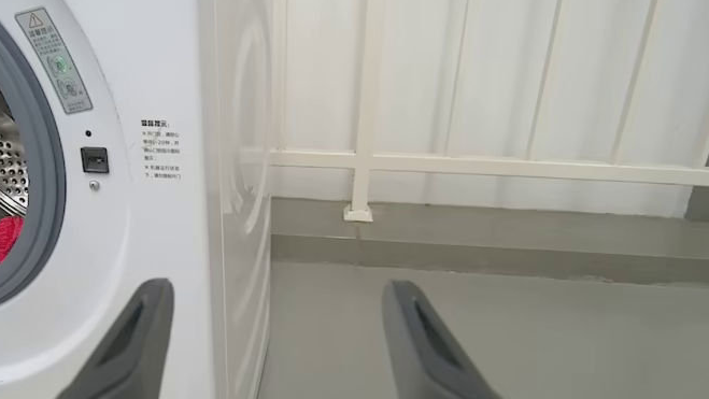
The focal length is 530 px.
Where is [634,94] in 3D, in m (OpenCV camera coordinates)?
(0.600, -0.229, 1.267)

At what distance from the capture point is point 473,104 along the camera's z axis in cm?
130.6

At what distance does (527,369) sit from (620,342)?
0.660 feet

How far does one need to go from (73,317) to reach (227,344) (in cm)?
14.6

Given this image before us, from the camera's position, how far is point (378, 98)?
4.188ft

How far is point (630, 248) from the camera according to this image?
1.268 metres

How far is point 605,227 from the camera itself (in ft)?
4.478

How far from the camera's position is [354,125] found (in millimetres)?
1265

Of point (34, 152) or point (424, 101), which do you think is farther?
point (424, 101)

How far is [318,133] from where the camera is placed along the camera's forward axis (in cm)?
127.1

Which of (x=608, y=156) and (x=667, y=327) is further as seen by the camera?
(x=608, y=156)

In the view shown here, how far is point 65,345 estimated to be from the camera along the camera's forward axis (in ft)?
1.495

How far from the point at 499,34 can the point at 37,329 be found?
3.674ft

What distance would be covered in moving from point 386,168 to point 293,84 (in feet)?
0.957

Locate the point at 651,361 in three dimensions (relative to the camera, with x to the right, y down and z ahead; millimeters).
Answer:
(488, 272, 965)

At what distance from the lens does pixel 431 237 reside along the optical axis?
49.40 inches

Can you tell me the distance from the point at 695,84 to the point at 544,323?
72.7cm

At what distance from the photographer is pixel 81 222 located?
421 mm

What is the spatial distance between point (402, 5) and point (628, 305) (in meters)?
0.772

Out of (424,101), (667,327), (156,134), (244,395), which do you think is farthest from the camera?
(424,101)

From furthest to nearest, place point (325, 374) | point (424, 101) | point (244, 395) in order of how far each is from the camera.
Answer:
point (424, 101) → point (325, 374) → point (244, 395)

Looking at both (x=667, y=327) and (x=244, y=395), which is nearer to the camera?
(x=244, y=395)

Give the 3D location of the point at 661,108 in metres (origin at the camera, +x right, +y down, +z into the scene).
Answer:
(0.713, -0.215, 1.380)
